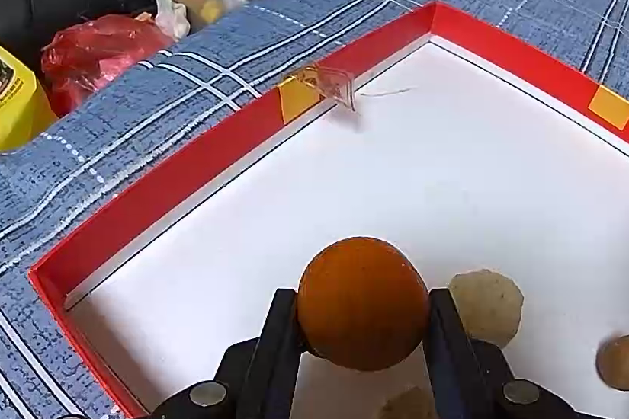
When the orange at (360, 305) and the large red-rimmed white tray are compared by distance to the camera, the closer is the orange.
